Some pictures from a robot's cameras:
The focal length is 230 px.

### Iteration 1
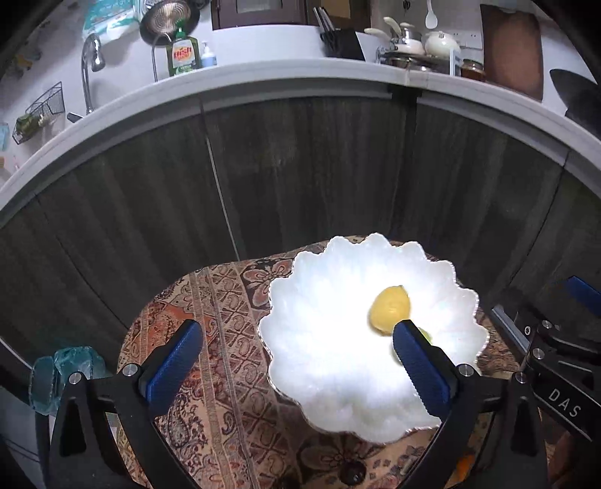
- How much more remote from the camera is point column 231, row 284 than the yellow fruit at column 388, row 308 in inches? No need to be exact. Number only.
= 5
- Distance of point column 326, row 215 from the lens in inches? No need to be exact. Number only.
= 22
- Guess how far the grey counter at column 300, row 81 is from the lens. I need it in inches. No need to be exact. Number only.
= 13
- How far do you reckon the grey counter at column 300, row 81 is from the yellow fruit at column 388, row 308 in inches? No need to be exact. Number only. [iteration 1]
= 16
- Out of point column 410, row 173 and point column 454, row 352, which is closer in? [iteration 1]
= point column 454, row 352

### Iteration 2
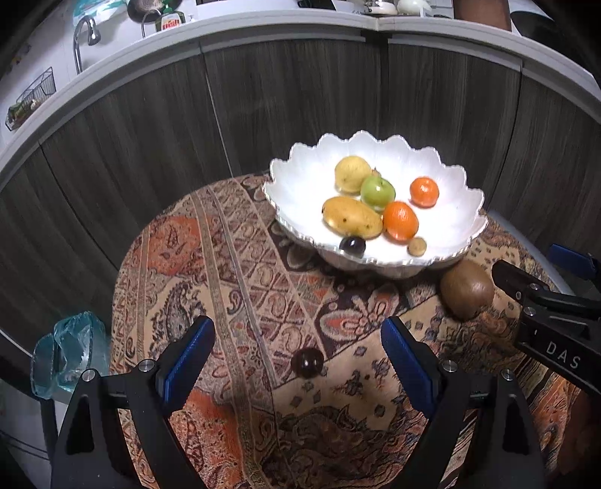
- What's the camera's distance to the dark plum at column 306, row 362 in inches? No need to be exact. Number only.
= 7
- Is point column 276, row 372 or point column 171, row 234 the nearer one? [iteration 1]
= point column 276, row 372

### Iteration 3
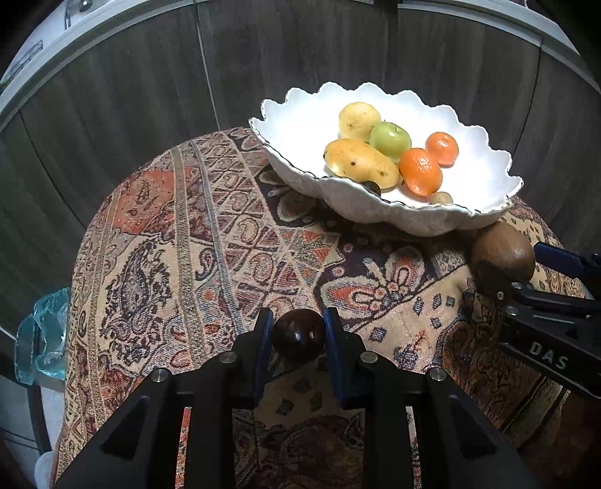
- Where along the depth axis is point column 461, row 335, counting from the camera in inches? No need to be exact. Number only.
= 5
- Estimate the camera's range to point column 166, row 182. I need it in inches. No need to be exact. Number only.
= 10
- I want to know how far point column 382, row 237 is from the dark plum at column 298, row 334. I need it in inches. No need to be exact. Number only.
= 5
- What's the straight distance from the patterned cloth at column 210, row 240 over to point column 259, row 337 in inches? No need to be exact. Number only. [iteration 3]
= 5
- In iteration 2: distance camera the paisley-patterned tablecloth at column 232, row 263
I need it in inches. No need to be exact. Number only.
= 11
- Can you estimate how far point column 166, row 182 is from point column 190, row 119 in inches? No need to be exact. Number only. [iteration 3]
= 9
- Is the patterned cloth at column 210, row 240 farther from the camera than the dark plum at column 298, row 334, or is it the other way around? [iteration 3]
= patterned cloth
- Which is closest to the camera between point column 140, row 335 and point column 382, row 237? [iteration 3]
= point column 140, row 335
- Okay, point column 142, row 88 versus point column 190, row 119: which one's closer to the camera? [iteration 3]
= point column 142, row 88
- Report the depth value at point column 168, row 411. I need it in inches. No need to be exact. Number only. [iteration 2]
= 2
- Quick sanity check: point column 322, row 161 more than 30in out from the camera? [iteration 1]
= nope
